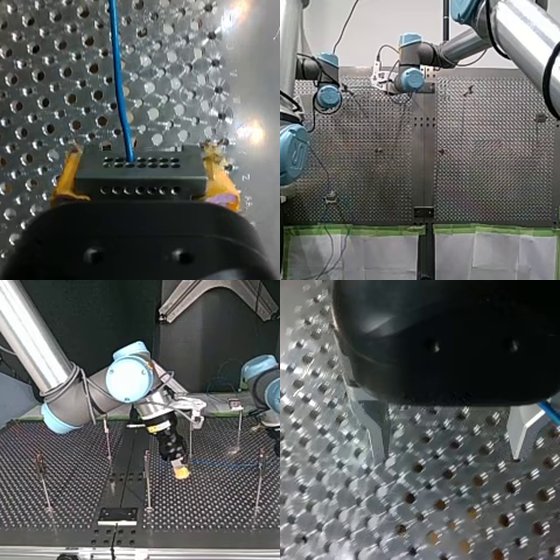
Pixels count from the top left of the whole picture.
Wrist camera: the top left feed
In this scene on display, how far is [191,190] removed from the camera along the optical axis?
0.358 ft

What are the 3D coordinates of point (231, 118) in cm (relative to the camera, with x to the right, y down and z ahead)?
(7.3, -1.7, 28.0)

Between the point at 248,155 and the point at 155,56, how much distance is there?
109 millimetres

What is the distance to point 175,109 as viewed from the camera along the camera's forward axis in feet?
0.910

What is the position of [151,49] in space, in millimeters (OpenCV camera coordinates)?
(9, -69, 272)

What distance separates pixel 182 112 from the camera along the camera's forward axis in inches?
10.94

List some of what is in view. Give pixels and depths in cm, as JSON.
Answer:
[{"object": "connector", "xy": [138, 177], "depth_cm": 10.7}]

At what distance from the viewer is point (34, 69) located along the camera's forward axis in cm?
27.0

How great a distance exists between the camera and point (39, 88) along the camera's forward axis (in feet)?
0.889

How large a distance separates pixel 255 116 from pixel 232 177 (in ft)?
0.174

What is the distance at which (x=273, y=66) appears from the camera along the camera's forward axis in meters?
0.278

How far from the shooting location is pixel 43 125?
10.75 inches

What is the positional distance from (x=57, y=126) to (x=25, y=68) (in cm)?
5.0

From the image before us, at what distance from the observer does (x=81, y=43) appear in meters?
0.270

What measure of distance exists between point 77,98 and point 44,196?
8.3 centimetres

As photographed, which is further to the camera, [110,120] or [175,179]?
[110,120]

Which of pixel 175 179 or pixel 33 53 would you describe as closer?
pixel 175 179

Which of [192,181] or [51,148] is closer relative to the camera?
[192,181]
